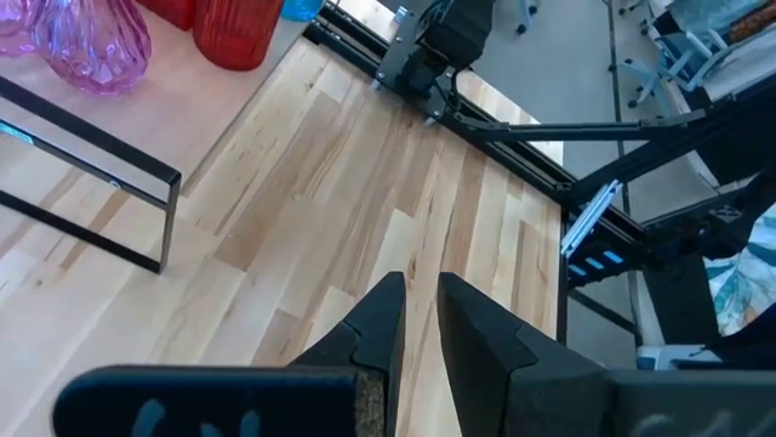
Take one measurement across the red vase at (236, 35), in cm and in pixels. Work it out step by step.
Physical size ≈ 6.0 cm
Edges: (194, 35), (272, 35)
Size in pixels = 272 − 194 = 78 px
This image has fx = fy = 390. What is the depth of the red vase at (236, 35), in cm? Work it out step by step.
Depth = focal length × physical size ÷ size in pixels = 390 × 6.0 ÷ 78 = 30.0 cm
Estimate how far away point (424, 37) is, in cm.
57.1
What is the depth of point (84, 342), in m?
0.33
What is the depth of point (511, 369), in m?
0.06
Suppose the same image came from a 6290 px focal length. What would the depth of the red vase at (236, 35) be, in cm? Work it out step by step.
Depth = focal length × physical size ÷ size in pixels = 6290 × 6.0 ÷ 78 = 483.8 cm
